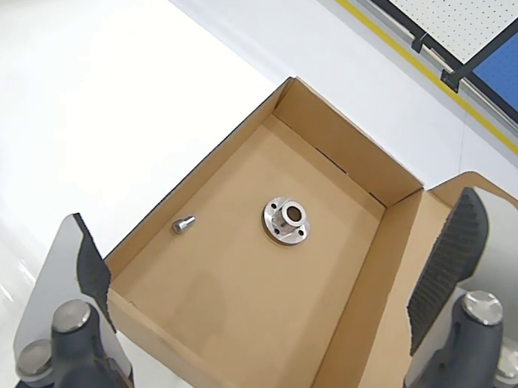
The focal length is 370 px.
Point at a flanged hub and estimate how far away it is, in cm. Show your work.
Pixel: (284, 216)
Edges: (285, 198), (285, 245)
Size in the image = 245 - 198 = 47 px
True size ≈ 4.8 cm
Depth = focal length × true size / size in the image = 370 × 4.8 / 47 = 37.8 cm
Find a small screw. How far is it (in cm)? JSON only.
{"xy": [181, 222], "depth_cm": 33.4}
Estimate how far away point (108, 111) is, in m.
0.359
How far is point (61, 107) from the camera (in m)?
0.341
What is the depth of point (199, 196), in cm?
36.3
